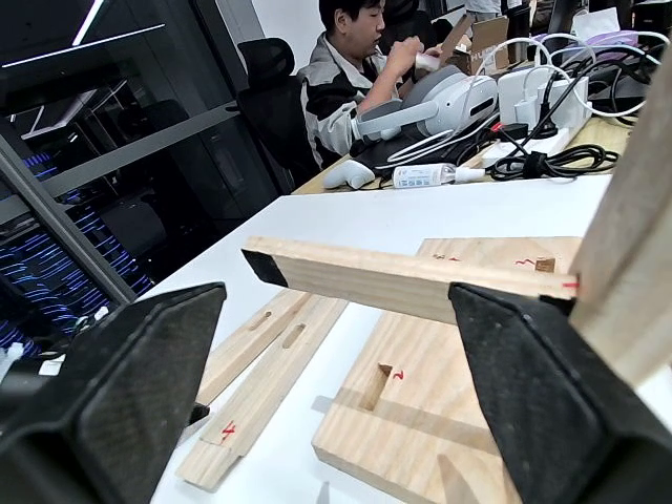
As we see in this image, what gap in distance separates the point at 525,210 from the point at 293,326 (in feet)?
0.96

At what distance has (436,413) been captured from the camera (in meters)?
0.19

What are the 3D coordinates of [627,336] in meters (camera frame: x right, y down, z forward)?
(0.064, 0.014, 0.070)

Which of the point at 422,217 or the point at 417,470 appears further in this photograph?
the point at 422,217

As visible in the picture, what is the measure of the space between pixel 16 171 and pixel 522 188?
1.52 metres

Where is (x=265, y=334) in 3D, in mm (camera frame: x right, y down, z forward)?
(-70, 62, 314)

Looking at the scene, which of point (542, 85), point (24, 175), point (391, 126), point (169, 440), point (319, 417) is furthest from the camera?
point (24, 175)

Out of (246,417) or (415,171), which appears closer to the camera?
(246,417)

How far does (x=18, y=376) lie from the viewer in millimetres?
214

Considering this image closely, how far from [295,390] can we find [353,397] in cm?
7.1

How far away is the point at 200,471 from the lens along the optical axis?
0.23m

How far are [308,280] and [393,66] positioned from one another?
3.018 feet

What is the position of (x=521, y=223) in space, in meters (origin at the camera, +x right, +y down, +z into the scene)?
(0.205, -0.053, 0.354)

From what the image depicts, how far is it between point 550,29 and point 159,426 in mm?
1013

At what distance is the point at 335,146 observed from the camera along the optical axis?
0.98 meters

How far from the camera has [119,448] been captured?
2.21 inches

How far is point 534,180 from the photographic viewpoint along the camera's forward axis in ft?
1.36

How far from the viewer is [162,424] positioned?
69 mm

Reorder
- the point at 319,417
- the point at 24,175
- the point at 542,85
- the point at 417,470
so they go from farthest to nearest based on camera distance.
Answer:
the point at 24,175 > the point at 542,85 > the point at 319,417 > the point at 417,470

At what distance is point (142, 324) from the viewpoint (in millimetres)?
66

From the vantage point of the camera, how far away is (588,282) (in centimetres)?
7.8

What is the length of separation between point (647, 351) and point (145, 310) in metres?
0.11

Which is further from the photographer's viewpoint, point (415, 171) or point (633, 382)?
point (415, 171)
